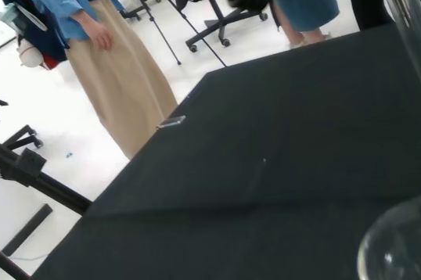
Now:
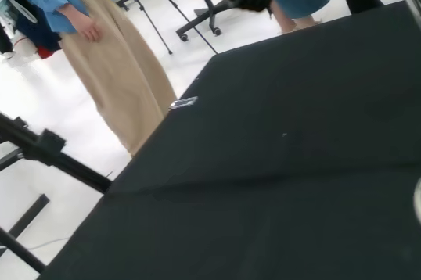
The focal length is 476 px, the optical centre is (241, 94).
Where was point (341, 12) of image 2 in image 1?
[349, 28]
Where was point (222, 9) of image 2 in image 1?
[232, 21]
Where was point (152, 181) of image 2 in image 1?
[129, 205]
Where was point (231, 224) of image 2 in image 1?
[199, 256]
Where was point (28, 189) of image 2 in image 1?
[29, 200]
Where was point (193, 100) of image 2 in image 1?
[181, 119]
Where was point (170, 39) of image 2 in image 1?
[179, 50]
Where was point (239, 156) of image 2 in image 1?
[217, 182]
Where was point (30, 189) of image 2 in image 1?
[32, 199]
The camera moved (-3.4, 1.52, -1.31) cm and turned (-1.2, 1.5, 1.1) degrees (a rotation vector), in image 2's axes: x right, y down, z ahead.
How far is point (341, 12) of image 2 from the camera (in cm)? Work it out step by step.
Match in image 1: (349, 28)
Lens distortion: small
Corrected for the turn = (349, 28) rotated by (1.2, -1.5, -1.1) degrees = (335, 16)
Disparity in x = 335 - 341 = -6 px, too small to triangulate
Estimated depth ≈ 277.0 cm
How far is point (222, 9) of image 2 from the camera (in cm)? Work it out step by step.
Match in image 1: (232, 21)
Lens distortion: small
Corrected for the turn = (232, 21) rotated by (1.2, -1.5, -1.1) degrees = (218, 11)
Disparity in x = 218 - 222 = -4 px, too small to triangulate
Estimated depth ≈ 356.4 cm
